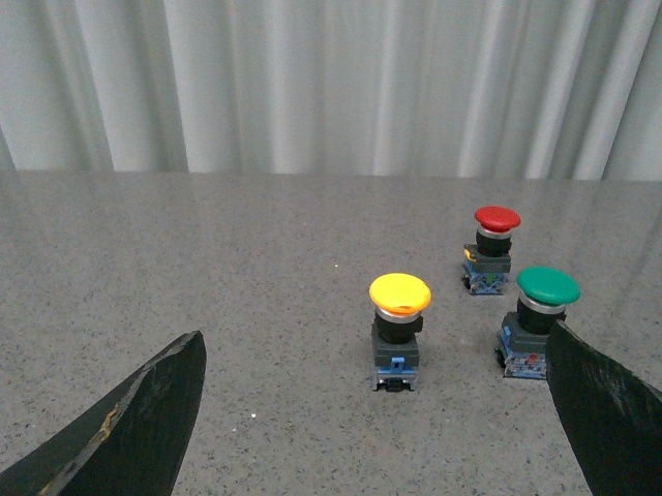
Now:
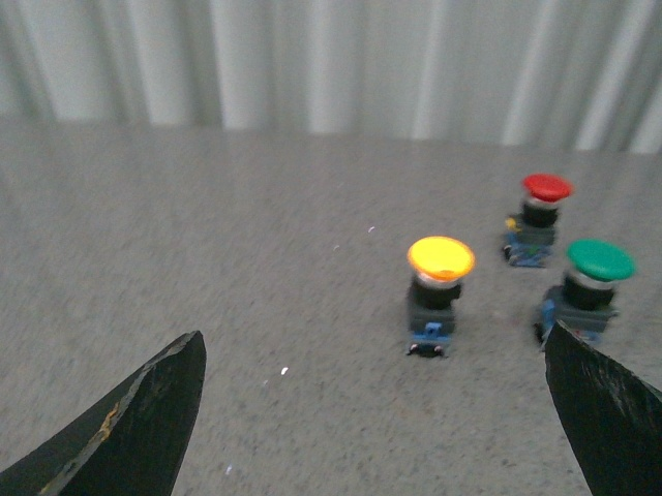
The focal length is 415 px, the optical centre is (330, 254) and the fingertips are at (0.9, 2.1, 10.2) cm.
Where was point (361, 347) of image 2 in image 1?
[329, 386]
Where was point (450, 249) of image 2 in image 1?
[407, 285]
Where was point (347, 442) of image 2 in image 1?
[318, 486]
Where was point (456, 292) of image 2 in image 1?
[418, 325]
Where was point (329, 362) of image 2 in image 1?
[298, 404]
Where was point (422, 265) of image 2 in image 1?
[382, 301]
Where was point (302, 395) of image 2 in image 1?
[272, 440]
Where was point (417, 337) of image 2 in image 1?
[383, 372]
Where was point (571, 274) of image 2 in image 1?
[524, 301]
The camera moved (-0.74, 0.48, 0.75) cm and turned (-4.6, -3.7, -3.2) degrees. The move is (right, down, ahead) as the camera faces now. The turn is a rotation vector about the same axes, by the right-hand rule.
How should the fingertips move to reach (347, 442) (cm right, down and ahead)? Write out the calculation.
Match in image 1: (318, 486)
Lens distortion: small
Corrected for the turn = (318, 486) rotated by (4.6, 3.7, 3.2) degrees = (333, 444)
Parallax in x = 333 - 347 = -14 px
Pixels from centre = 333 - 330 = 3 px
Depth = (focal length · move right - pixels from centre · move ahead) / parallax = (415 · (-0.74) - 3 · 0.75) / (-14) = (-307.1 - 2.25) / (-14) = -309.35 / (-14) = 22.1 cm
Right of the camera = (x - centre x) · depth / focal length = (347 - 330) · 22.1 / 415 = 0.9 cm
Down from the camera = (y - centre y) · depth / focal length = (442 - 254) · 22.1 / 415 = 10.0 cm
From the fingertips = (right, down, depth) - fingertips = (0.9, 10.0, 22.1) - (0.9, 2.1, 10.2) = (0.0, 7.9, 11.9) cm
Between the fingers? no
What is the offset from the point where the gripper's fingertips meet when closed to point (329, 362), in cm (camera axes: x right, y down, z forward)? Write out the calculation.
Match in image 1: (298, 404)
Lens distortion: small
Corrected for the turn = (298, 404) rotated by (4.6, 3.7, 3.2) degrees = (318, 366)
Parallax in x = 318 - 329 = -11 px
Pixels from centre = 318 - 330 = -12 px
Depth = (focal length · move right - pixels from centre · move ahead) / parallax = (415 · (-0.74) - (-12) · 0.75) / (-11) = (-307.1 - (-9)) / (-11) = -298.1 / (-11) = 27.1 cm
Right of the camera = (x - centre x) · depth / focal length = (329 - 330) · 27.1 / 415 = -0.1 cm
Down from the camera = (y - centre y) · depth / focal length = (362 - 254) · 27.1 / 415 = 7.1 cm
From the fingertips = (right, down, depth) - fingertips = (-0.1, 7.1, 27.1) - (0.9, 2.1, 10.2) = (-1.0, 5.0, 16.9) cm
Between the fingers? no
